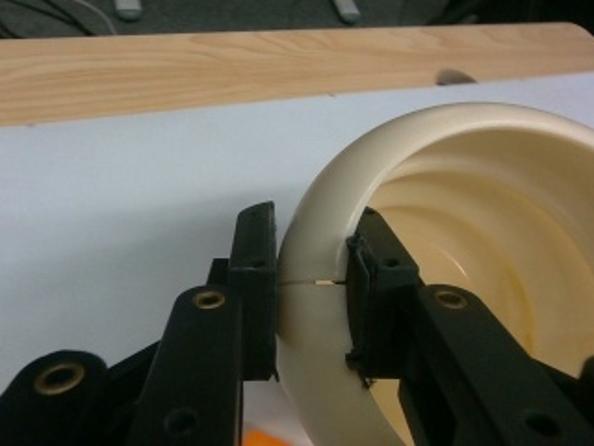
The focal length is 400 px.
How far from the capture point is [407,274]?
0.241 ft

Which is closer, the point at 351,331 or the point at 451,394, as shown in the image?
the point at 451,394

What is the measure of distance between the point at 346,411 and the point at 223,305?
31 mm

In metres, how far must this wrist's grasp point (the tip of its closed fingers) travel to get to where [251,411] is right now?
0.107

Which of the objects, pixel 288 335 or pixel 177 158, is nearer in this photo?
pixel 288 335

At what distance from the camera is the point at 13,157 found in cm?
20.8

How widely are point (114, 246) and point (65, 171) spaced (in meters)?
0.053

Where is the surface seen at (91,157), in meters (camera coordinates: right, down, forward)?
(-0.117, -0.038, 0.221)

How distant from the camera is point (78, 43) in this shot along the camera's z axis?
0.285 m

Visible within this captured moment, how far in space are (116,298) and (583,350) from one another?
19.6cm

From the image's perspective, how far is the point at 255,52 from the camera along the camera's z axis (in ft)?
1.086

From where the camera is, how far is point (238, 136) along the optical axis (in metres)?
0.258

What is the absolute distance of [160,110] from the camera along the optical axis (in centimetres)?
27.6

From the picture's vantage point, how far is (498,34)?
1.473 feet

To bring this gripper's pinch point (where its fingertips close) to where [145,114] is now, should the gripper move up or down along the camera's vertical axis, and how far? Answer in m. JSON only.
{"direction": "up", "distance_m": 0.076}

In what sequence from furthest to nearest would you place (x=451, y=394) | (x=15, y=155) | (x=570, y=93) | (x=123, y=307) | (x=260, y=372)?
(x=570, y=93)
(x=15, y=155)
(x=123, y=307)
(x=260, y=372)
(x=451, y=394)

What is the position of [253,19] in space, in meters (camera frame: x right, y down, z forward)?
(-0.144, -0.660, 1.298)

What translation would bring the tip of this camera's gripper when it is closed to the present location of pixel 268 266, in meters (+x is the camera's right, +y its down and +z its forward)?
(-0.007, 0.001, -0.037)

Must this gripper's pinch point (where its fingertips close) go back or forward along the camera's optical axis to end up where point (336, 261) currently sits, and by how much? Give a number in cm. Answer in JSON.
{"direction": "back", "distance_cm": 2.9}

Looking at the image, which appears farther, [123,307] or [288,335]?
[123,307]

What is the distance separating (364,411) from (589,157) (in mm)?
95

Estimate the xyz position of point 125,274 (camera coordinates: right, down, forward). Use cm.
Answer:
(-8.6, 2.6, 19.6)

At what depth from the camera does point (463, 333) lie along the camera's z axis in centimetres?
6.3

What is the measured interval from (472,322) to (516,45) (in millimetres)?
479

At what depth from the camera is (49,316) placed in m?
0.177

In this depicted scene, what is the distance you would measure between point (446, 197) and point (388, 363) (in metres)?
0.085

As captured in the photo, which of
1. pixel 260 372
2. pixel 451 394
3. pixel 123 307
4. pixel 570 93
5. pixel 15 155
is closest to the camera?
pixel 451 394
